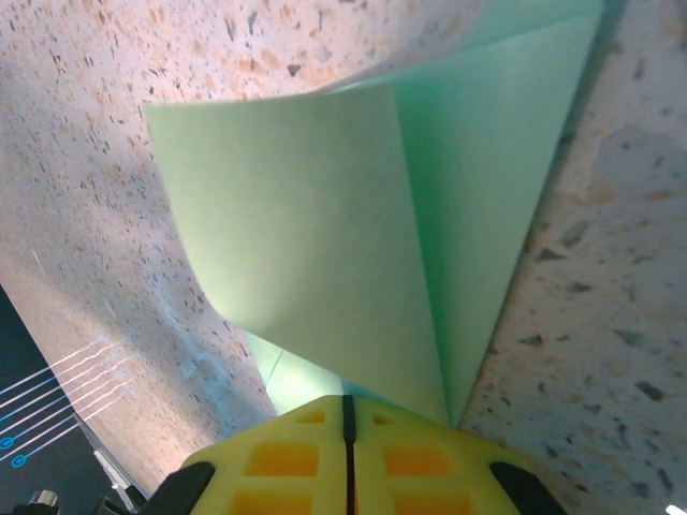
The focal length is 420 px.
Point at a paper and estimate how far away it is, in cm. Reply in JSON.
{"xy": [302, 222], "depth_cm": 7.6}
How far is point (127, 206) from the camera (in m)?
0.133
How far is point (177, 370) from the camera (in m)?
0.175
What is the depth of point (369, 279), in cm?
7.1
